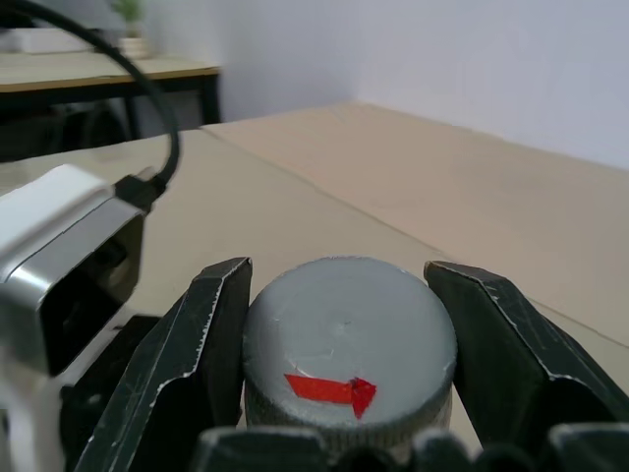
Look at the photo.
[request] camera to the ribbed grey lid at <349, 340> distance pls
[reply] 7.9 cm
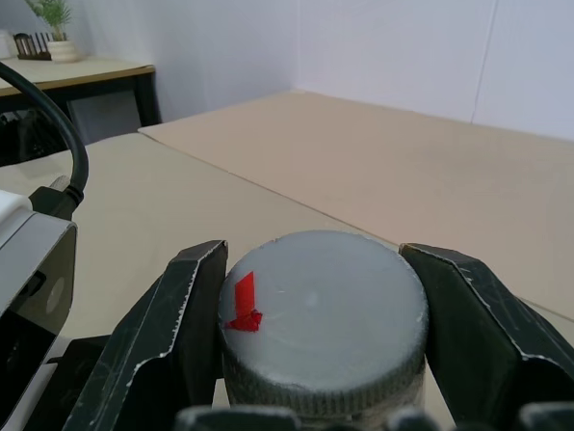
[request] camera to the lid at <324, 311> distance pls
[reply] 8.0 cm
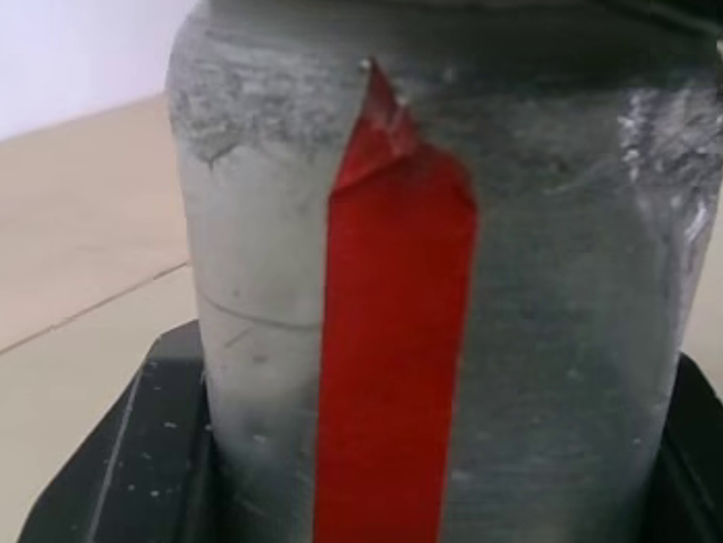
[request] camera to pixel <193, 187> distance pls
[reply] 6.2 cm
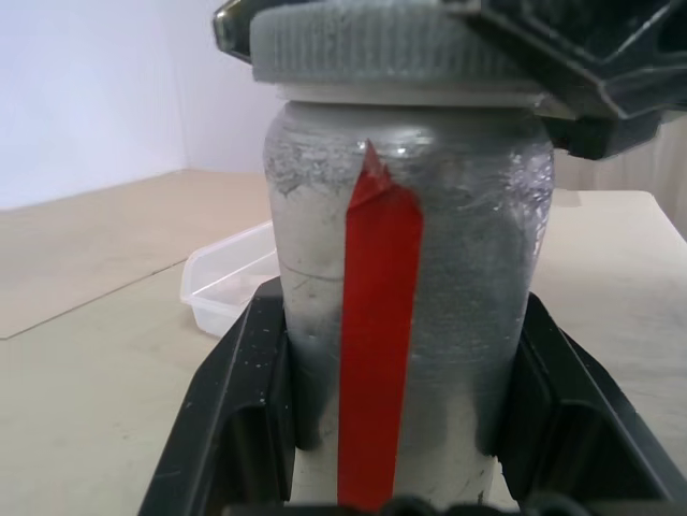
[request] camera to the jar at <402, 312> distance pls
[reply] 5.7 cm
